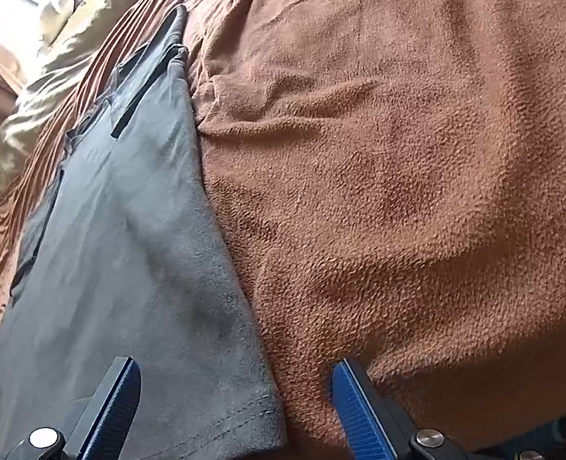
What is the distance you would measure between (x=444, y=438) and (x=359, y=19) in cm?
21.7

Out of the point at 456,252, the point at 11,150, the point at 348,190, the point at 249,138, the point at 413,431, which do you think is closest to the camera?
the point at 413,431

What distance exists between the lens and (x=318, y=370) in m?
0.128

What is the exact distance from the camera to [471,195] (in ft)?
0.382

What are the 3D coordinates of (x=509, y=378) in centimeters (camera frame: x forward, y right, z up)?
(9.4, 6.8, -4.1)

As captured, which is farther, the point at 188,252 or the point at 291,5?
the point at 291,5

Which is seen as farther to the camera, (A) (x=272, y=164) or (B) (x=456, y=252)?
(A) (x=272, y=164)

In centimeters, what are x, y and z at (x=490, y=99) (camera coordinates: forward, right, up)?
(12.7, 8.0, 5.1)

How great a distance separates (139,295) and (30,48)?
5.510 feet

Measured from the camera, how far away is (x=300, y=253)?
0.155 meters

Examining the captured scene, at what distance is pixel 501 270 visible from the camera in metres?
0.103

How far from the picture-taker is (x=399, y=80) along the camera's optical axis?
162 millimetres

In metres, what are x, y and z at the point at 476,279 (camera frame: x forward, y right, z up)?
(0.107, 0.059, -0.013)

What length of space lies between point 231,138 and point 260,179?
47 mm

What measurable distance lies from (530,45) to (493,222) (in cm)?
8.3

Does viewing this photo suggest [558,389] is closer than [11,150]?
Yes

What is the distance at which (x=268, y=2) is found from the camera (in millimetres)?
295

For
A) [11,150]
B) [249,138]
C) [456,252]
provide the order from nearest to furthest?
[456,252], [249,138], [11,150]

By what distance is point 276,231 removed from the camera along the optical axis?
0.173 metres

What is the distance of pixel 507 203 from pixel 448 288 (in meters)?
0.033

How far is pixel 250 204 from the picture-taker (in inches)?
7.45

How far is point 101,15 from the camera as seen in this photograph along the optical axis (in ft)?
3.258

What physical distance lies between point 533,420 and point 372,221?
0.091m
